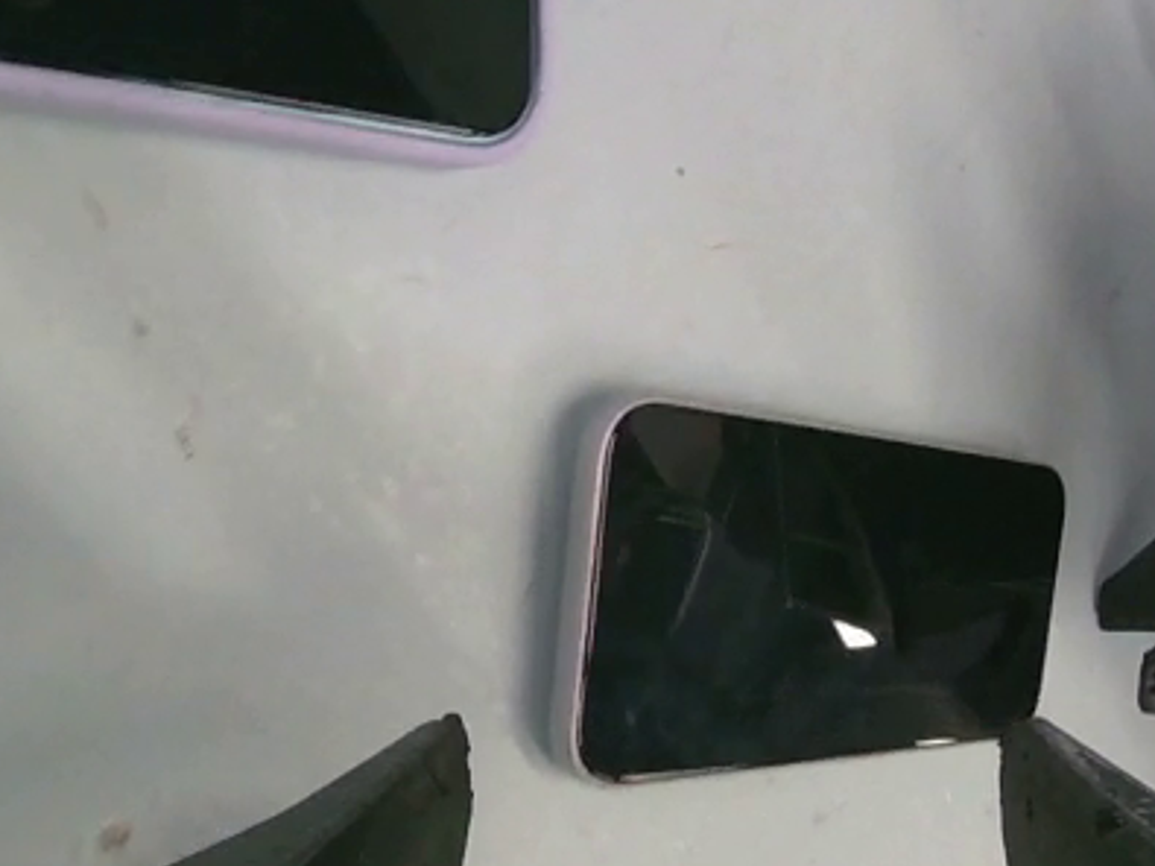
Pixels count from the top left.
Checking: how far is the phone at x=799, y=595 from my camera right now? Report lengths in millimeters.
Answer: 233 mm.
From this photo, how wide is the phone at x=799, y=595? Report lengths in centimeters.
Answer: 6.8 cm.
